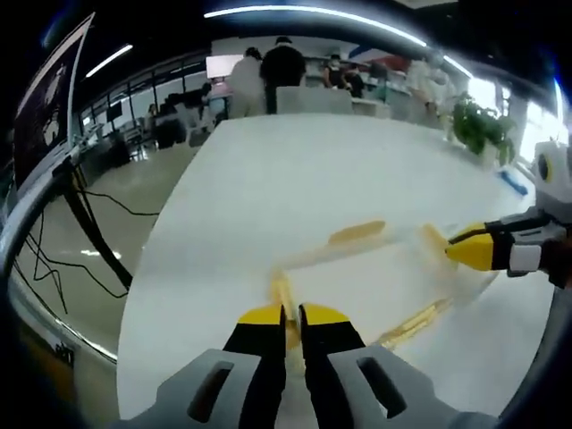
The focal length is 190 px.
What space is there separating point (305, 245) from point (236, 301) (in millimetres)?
106

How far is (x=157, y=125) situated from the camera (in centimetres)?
304.7

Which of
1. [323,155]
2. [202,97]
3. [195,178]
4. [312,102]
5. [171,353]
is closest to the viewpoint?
[171,353]

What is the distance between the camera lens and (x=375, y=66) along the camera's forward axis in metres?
3.01

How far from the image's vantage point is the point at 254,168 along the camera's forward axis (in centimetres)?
42.1

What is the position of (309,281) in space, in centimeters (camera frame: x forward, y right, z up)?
(18.5, 1.8, -6.6)

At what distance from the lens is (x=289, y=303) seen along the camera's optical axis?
16.1 centimetres

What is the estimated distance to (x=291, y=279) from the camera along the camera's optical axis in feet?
0.61

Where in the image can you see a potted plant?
(478, 130)

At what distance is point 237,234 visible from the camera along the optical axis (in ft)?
0.82

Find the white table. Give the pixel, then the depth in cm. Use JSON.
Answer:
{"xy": [295, 170], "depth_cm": 40.4}

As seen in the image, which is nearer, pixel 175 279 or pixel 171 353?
pixel 171 353

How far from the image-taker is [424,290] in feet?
0.52

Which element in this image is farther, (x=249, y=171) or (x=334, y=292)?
(x=249, y=171)

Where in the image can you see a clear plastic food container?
(366, 286)

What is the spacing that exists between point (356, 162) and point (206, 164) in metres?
0.39

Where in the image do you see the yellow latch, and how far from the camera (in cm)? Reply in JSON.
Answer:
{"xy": [282, 293], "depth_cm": 17.2}

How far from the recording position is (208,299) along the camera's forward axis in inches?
6.74

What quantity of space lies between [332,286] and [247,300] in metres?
0.09

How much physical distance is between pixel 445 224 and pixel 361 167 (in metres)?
0.23

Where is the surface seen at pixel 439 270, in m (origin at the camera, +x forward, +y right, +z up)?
(0.175, 0.182, -0.067)
